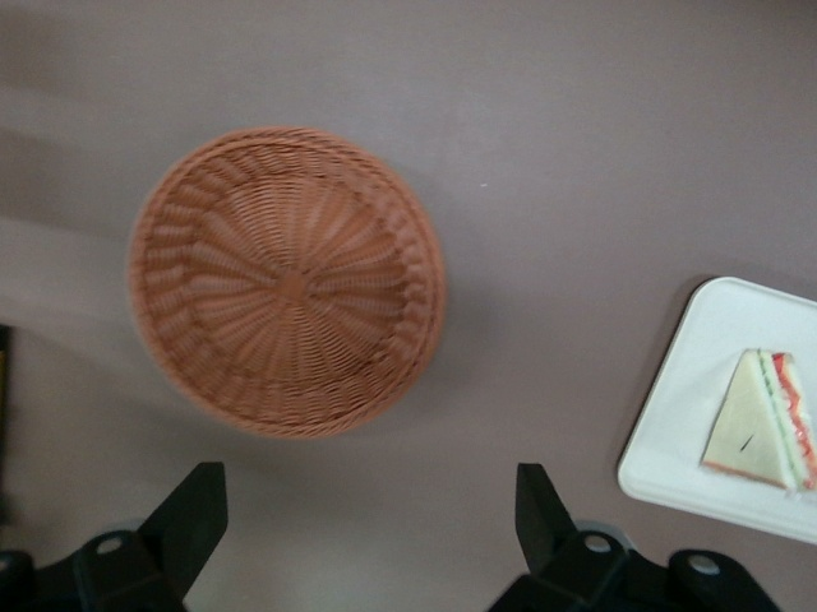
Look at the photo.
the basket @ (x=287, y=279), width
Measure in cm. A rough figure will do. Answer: 29 centimeters.
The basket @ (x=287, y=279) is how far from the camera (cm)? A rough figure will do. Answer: 49 centimeters.
